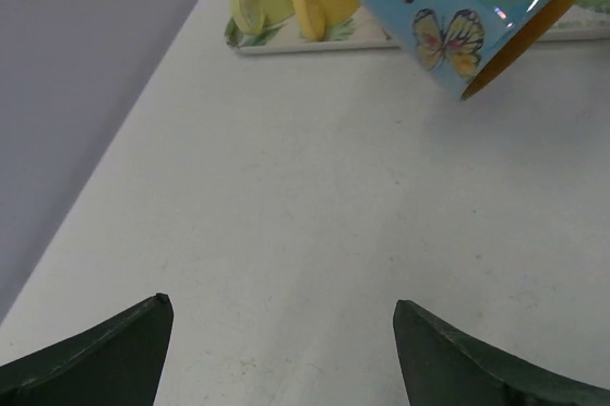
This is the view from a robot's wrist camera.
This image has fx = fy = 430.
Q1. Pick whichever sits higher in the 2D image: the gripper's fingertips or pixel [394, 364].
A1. The gripper's fingertips

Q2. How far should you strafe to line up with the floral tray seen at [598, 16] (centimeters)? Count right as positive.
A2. 24.3

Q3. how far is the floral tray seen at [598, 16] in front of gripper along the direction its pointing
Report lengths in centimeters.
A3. 28.6

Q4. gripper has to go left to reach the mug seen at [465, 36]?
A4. Nope

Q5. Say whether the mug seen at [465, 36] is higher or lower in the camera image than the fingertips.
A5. Higher

